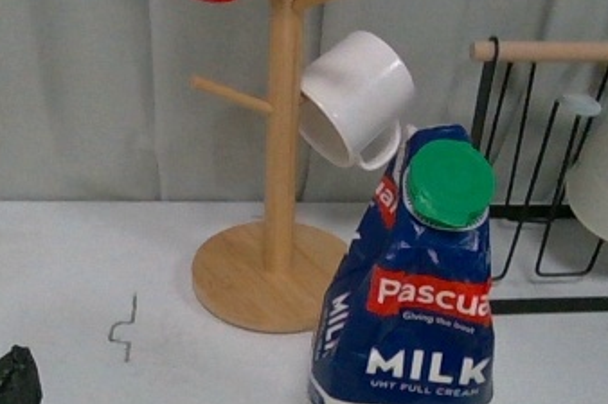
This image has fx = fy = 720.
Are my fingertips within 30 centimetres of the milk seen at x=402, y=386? Yes.
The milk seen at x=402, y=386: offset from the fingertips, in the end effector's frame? Right by 4.8 centimetres, down by 12.6 centimetres, forward by 12.4 centimetres.
